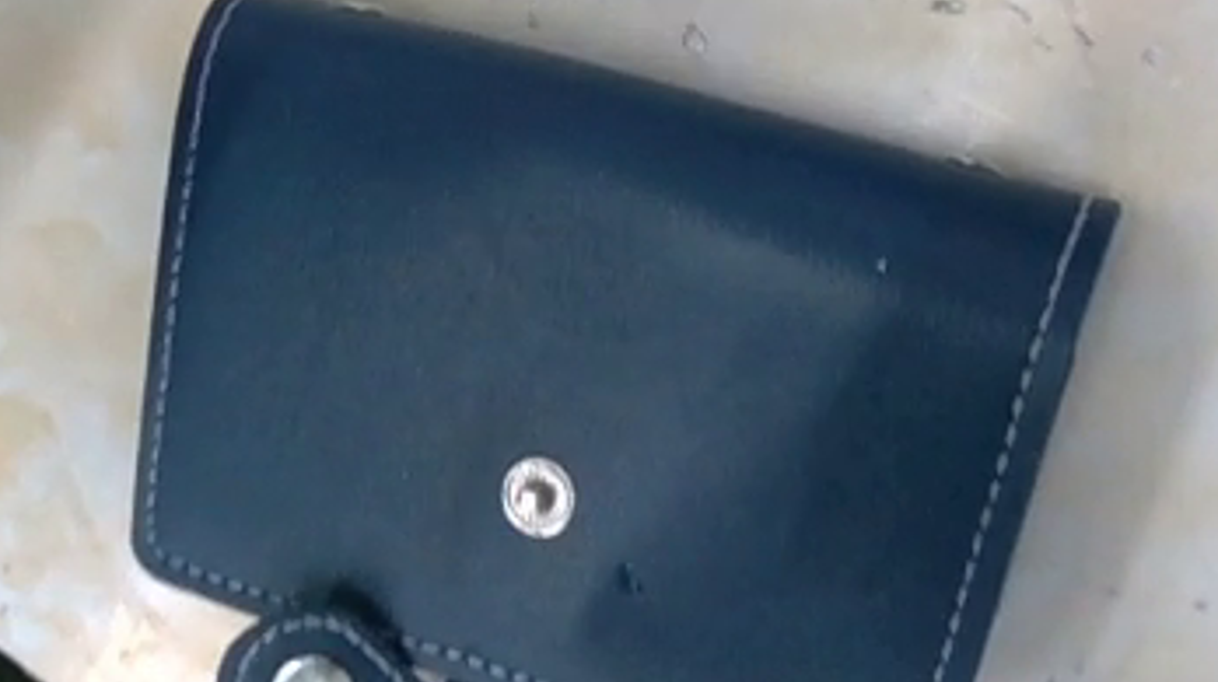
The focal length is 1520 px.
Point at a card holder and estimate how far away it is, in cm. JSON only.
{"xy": [617, 344], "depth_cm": 16.7}
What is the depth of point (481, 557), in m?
0.18
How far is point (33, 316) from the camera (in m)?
0.21
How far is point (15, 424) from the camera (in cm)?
22.2
